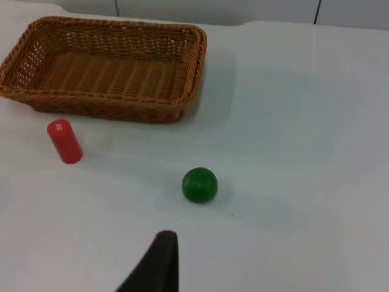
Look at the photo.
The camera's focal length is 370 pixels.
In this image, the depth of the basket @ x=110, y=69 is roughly 626 millimetres.
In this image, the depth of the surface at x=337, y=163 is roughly 496 millimetres.
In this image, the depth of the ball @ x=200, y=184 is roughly 436 millimetres.
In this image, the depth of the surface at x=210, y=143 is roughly 525 millimetres.
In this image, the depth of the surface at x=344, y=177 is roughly 481 millimetres.
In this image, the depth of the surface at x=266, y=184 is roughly 477 millimetres.
